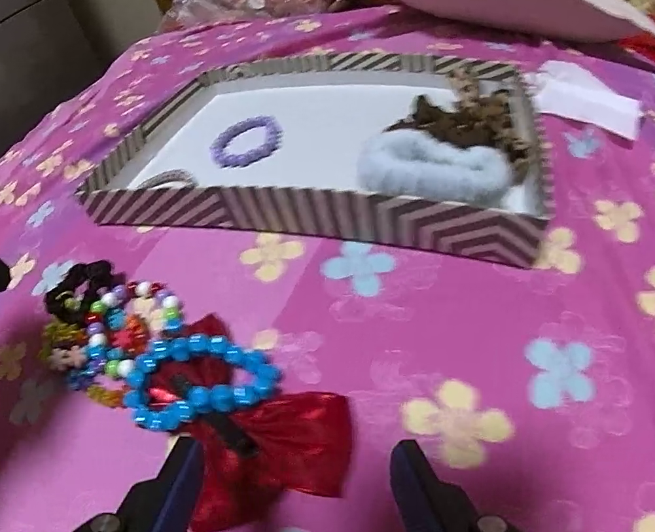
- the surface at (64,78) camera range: 113.6 centimeters
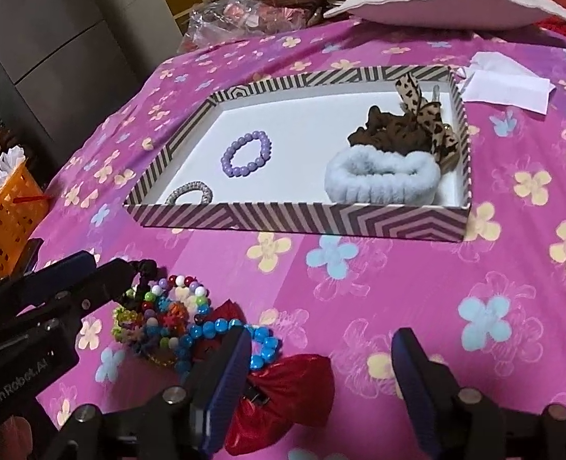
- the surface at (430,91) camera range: 32.3 centimeters
